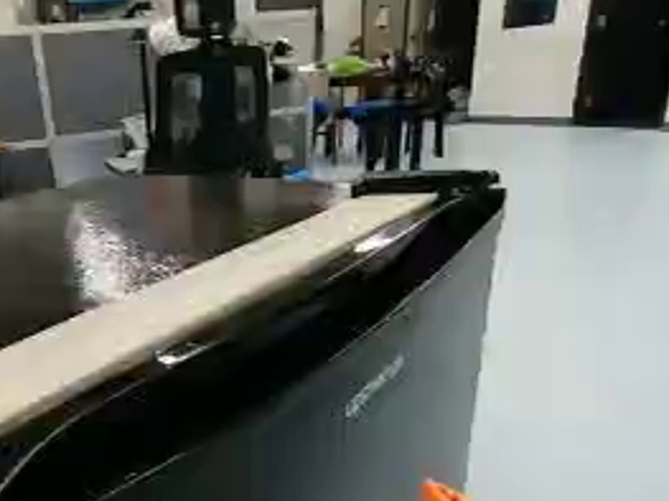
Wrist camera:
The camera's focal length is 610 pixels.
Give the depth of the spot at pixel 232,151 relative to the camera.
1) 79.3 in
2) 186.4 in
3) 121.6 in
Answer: 1)
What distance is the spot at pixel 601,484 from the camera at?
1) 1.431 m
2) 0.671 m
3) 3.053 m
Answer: 1)
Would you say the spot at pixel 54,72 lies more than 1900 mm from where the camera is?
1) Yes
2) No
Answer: 1)
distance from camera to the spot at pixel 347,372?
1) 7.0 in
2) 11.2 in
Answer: 2)
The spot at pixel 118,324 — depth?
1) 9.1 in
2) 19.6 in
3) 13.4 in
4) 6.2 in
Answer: 1)
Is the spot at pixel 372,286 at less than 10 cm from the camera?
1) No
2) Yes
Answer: 1)
